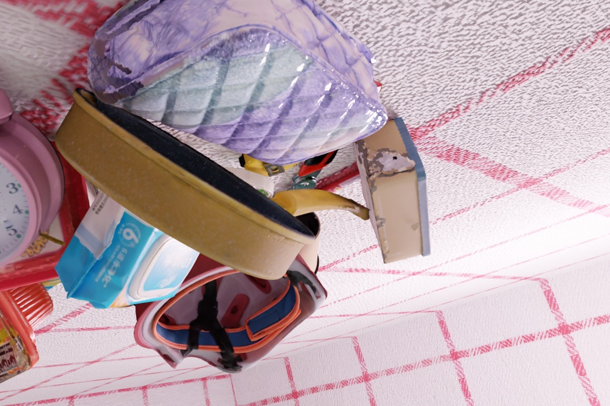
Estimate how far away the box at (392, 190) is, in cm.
63.3
